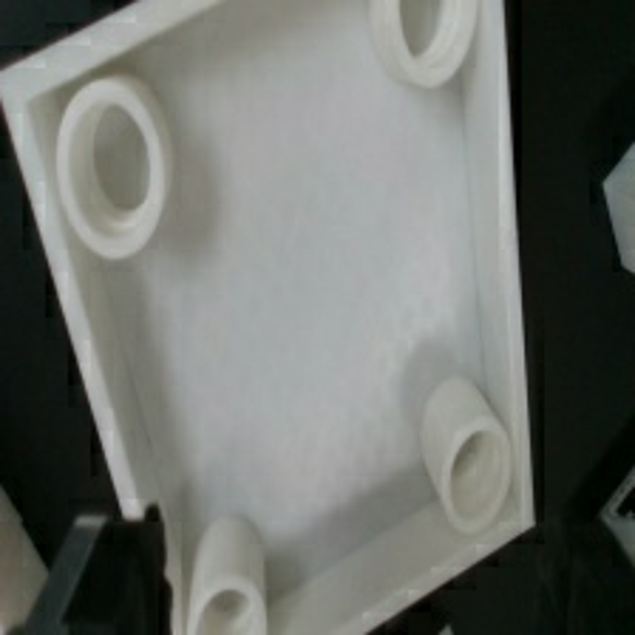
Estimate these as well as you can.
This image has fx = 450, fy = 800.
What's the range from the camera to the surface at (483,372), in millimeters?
approx. 220 millimeters
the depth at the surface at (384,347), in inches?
approx. 8.2 inches
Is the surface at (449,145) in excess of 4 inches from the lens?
yes
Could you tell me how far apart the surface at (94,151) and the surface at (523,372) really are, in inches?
approx. 7.1 inches
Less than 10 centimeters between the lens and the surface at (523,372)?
no
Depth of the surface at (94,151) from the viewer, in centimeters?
approx. 16.7 centimeters
